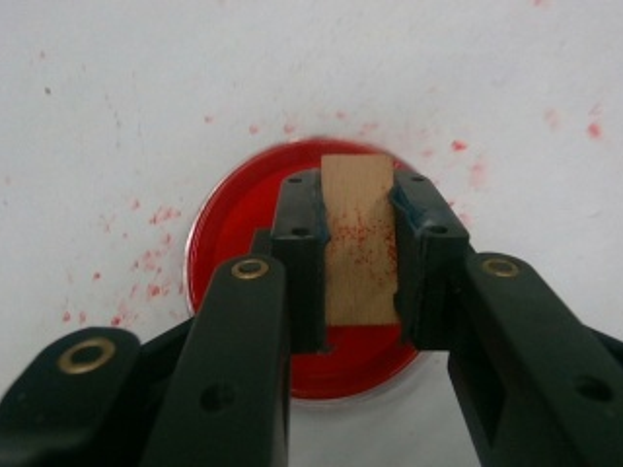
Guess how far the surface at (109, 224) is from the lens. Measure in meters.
0.144 m

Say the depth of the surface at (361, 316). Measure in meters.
0.097 m

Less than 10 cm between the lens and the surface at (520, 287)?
yes

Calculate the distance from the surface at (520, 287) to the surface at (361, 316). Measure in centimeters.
3.7 cm

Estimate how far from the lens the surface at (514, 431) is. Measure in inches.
2.3 in

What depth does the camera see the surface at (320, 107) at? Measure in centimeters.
14.8 cm

